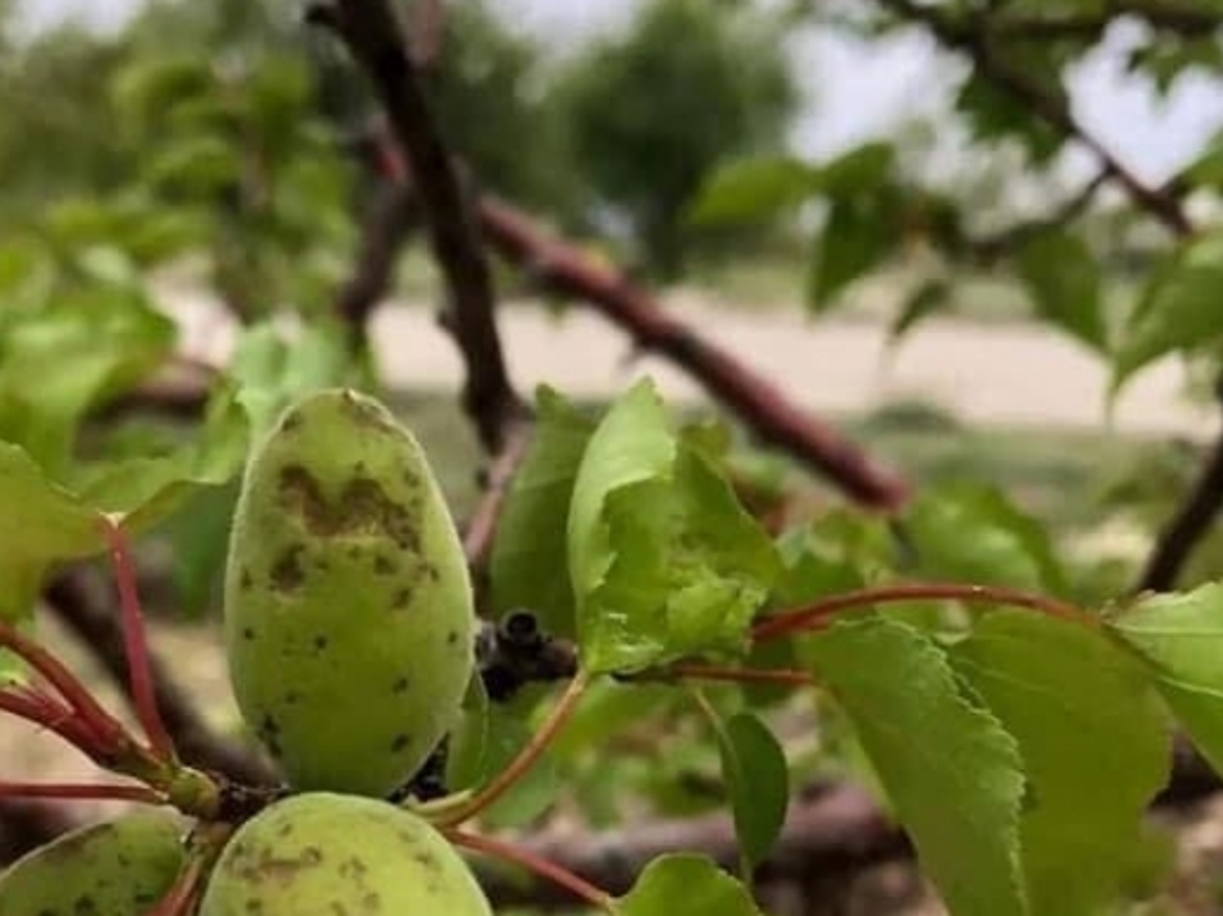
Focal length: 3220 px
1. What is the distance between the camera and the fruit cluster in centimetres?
27.0 centimeters
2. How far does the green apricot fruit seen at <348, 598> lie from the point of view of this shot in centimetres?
28.2 centimeters
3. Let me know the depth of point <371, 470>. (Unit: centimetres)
28.5 centimeters
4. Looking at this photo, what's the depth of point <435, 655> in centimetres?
28.6 centimeters
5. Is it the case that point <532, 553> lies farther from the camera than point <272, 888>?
Yes
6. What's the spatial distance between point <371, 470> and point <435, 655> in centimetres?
1.7 centimeters
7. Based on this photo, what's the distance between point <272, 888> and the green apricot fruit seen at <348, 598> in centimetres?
2.9 centimeters
